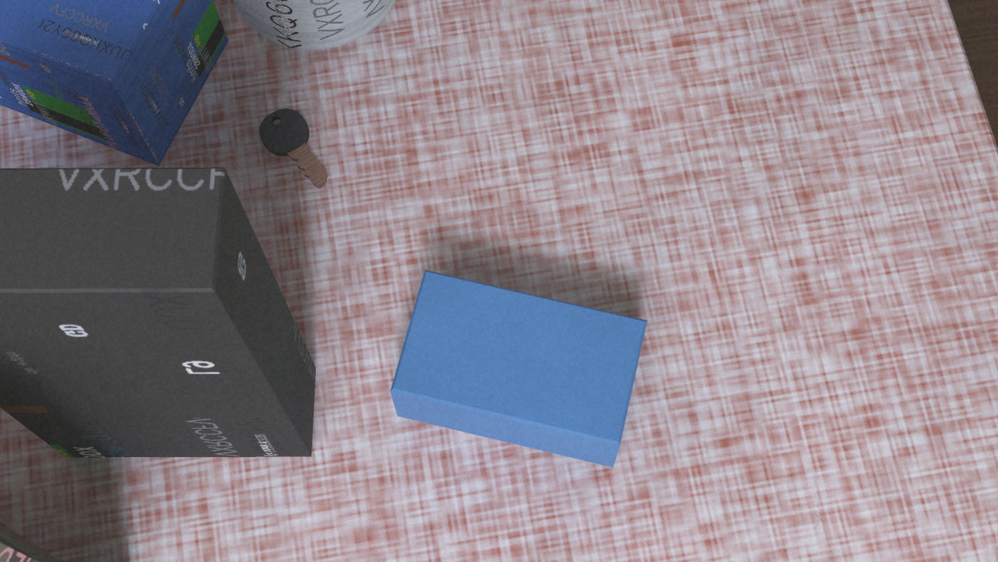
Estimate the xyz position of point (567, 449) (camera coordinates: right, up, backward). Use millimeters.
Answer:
(26, -64, -513)

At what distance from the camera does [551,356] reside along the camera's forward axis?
1.643ft

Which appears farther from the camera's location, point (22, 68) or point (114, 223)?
point (22, 68)

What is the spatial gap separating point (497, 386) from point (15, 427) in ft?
0.633

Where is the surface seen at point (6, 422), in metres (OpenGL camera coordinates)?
(-0.193, -0.056, -0.532)

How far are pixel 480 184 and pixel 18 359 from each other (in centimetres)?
21.9

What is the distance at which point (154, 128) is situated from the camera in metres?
0.552

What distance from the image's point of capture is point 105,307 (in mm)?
365

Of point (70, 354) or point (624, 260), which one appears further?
point (624, 260)

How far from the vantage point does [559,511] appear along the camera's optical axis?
1.698 feet

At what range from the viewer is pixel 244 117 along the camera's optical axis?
57.9 cm

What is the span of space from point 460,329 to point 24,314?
0.178m

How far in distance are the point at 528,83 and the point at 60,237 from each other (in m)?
0.269

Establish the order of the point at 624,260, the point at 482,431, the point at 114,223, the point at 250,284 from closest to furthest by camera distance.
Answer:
1. the point at 114,223
2. the point at 250,284
3. the point at 482,431
4. the point at 624,260

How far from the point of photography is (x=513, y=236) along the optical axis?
558 mm

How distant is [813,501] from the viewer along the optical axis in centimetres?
51.8

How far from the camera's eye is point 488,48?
0.590 m

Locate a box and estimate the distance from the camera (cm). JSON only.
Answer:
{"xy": [145, 318], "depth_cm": 37.3}
